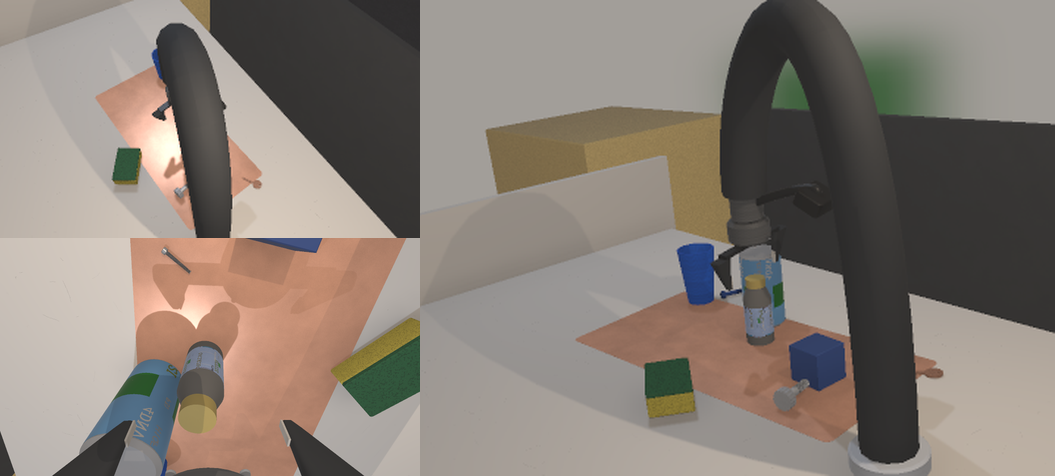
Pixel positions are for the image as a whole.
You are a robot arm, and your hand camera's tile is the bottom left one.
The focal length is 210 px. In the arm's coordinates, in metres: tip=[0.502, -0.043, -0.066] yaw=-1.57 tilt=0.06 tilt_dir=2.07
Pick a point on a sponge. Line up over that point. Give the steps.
Sponge: pixel (384, 369)
Going straight down, the gripper lands at: (208, 415)
Gap right in the picture ≈ 0.174 m
Gap up in the picture ≈ 0.004 m
Picture right, in the arm's axes = (cos(yaw), sin(yaw)) = (cos(-1.57), sin(-1.57)) = (0.001, -1.000)
Picture up, in the arm's axes = (-sin(yaw), cos(yaw)) = (1.000, 0.001)
Move = gap right × picture right + gap up × picture up = 0.174 × (0.001, -1.000) + 0.004 × (1.000, 0.001) = (0.004, -0.174) m
Goal = tip + move = (0.502, -0.043) + (0.004, -0.174) = (0.506, -0.217) m
Distance to move = √(0.004² + (-0.174)²) = 0.174 m
Already lined up (within 0.02 m)? 0.174 ≥ 0.02, so no
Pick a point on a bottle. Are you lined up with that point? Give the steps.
Bottle: pixel (201, 387)
Going straight down, the gripper lands at: (208, 415)
Gap right in the picture ≈ -0.007 m
Gap up in the picture ≈ 0.012 m
Picture right, in the arm's axes = (cos(yaw), sin(yaw)) = (cos(-1.57), sin(-1.57)) = (0.001, -1.000)
Picture up, in the arm's axes = (-sin(yaw), cos(yaw)) = (1.000, 0.001)
Move = gap right × picture right + gap up × picture up = -0.007 × (0.001, -1.000) + 0.012 × (1.000, 0.001) = (0.012, 0.007) m
Goal = tip + move = (0.502, -0.043) + (0.012, 0.007) = (0.514, -0.036) m
Distance to move = √(0.012² + 0.007²) = 0.014 m
Lined up (within 0.02 m)? 0.014 < 0.02, so yes
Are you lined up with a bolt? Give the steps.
Bolt: pixel (174, 259)
Going straight down, the gripper lands at: (208, 415)
Gap right in the picture ≈ -0.037 m
Gap up in the picture ≈ 0.102 m
Picture right, in the arm's axes = (cos(yaw), sin(yaw)) = (cos(-1.57), sin(-1.57)) = (0.001, -1.000)
Picture up, in the arm's axes = (-sin(yaw), cos(yaw)) = (1.000, 0.001)
Move = gap right × picture right + gap up × picture up = -0.037 × (0.001, -1.000) + 0.102 × (1.000, 0.001) = (0.102, 0.037) m
Goal = tip + move = (0.502, -0.043) + (0.102, 0.037) = (0.604, -0.006) m
Distance to move = √(0.102² + 0.037²) = 0.109 m
Lined up (within 0.02 m)? 0.109 ≥ 0.02, so no
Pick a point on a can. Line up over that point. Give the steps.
Can: pixel (149, 414)
Going straight down, the gripper lands at: (208, 415)
Gap right in the picture ≈ -0.051 m
Gap up in the picture ≈ -0.012 m
Picture right, in the arm's axes = (cos(yaw), sin(yaw)) = (cos(-1.57), sin(-1.57)) = (0.001, -1.000)
Picture up, in the arm's axes = (-sin(yaw), cos(yaw)) = (1.000, 0.001)
Move = gap right × picture right + gap up × picture up = -0.051 × (0.001, -1.000) + (-0.012) × (1.000, 0.001) = (-0.012, 0.051) m
Goal = tip + move = (0.502, -0.043) + (-0.012, 0.051) = (0.490, 0.008) m
Distance to move = √((-0.012)² + 0.051²) = 0.052 m
Already lined up (within 0.02 m)? 0.052 ≥ 0.02, so no
